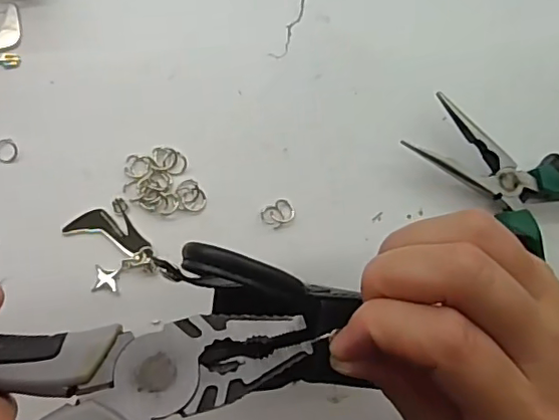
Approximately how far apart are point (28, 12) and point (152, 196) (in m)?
0.122

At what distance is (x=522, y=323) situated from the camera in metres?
0.168

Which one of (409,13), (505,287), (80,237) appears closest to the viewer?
(505,287)

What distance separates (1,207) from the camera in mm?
286

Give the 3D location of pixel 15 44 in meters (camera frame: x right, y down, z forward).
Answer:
(-0.142, -0.089, 0.299)

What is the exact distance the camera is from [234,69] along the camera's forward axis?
31.0 centimetres

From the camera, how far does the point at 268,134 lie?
1.010ft

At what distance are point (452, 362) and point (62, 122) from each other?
23.1 centimetres

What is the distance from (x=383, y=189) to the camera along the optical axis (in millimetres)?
310

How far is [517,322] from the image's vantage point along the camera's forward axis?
16.7 centimetres

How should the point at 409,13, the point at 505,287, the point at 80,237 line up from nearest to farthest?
the point at 505,287, the point at 80,237, the point at 409,13

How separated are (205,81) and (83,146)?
0.074 metres

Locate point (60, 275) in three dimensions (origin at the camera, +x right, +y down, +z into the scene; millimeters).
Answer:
(-111, 33, 284)

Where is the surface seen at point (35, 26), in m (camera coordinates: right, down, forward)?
(-0.132, -0.099, 0.302)

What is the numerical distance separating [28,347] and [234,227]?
14.2cm

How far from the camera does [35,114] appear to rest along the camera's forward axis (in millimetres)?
295

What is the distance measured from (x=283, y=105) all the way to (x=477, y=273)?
175 mm

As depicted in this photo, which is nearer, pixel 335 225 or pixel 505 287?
pixel 505 287

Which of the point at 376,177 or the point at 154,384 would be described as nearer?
the point at 154,384

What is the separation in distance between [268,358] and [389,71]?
194 mm

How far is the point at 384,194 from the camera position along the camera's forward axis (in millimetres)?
309

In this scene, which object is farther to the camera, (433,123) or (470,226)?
(433,123)

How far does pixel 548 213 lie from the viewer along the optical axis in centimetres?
33.0
